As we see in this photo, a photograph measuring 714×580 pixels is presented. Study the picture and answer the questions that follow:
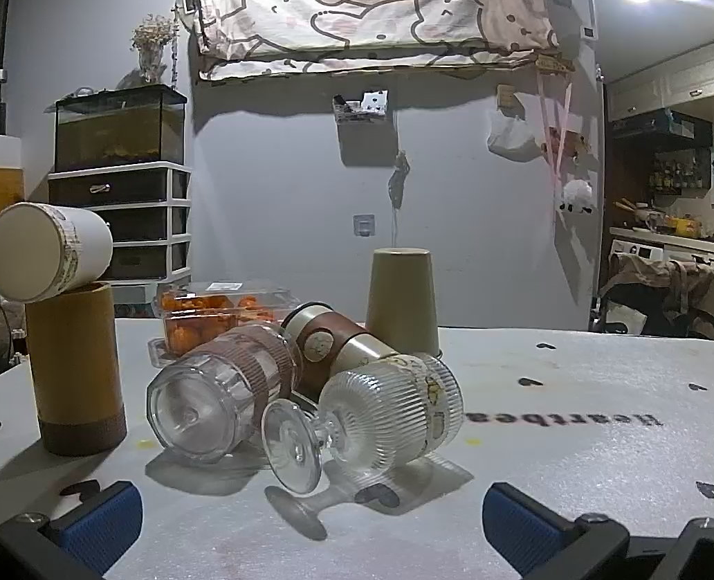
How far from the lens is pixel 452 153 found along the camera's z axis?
1286 millimetres

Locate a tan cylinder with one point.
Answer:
(75, 370)

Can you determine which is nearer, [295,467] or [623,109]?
[295,467]

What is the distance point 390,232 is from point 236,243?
39.7 cm

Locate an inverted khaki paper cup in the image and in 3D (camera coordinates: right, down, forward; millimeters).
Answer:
(404, 301), at (43, 10, 472)

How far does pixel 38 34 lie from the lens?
1.221 m

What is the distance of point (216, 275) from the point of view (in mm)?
1335

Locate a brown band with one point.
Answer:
(264, 369)

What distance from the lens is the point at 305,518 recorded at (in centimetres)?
26.7

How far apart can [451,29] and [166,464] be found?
1245mm

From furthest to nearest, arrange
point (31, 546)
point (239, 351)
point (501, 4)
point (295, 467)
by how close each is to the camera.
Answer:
point (501, 4) > point (239, 351) > point (295, 467) > point (31, 546)

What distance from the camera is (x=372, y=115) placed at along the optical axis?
1.248m

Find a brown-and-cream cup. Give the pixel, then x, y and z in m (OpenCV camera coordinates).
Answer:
(335, 346), at (-0.018, 0.047, 0.427)

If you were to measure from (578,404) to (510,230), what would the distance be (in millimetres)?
916

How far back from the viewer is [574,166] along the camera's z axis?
127.0 cm

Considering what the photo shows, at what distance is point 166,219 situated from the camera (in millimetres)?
1116

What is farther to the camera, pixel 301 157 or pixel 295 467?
pixel 301 157

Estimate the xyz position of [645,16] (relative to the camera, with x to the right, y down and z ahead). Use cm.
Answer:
(137.3, -134.1, 191.4)

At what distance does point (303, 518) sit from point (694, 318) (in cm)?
145.2

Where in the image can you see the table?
[556, 415]

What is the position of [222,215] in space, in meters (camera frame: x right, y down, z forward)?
(-0.347, -0.200, 1.313)

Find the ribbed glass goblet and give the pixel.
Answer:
(387, 426)

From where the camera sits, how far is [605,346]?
2.250 ft
